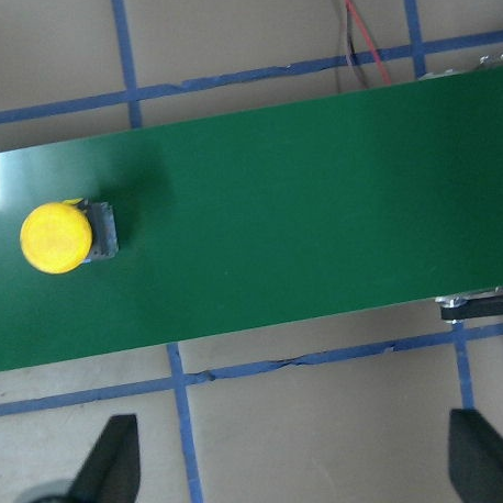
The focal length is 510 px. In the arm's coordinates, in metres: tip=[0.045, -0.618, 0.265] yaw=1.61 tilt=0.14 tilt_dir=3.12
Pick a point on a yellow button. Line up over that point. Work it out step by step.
Yellow button: at (56, 231)
Going straight down, the gripper lands at: (266, 318)
Gap right in the image ≈ -0.126 m
Gap up in the image ≈ 0.070 m
Image right, in the arm's axes = (cos(yaw), sin(yaw)) = (cos(1.61), sin(1.61)) = (-0.039, 0.999)
Image up, in the arm's axes = (-sin(yaw), cos(yaw)) = (-0.999, -0.039)
Move = gap right * image right + gap up * image up = -0.126 * (-0.039, 0.999) + 0.070 * (-0.999, -0.039) = (-0.065, -0.129) m
New position = tip + move = (0.045, -0.618) + (-0.065, -0.129) = (-0.020, -0.747) m
Distance to move = sqrt((-0.065)^2 + (-0.129)^2) = 0.144 m
Already lined up (within 0.02 m)? 0.144 >= 0.02, so no
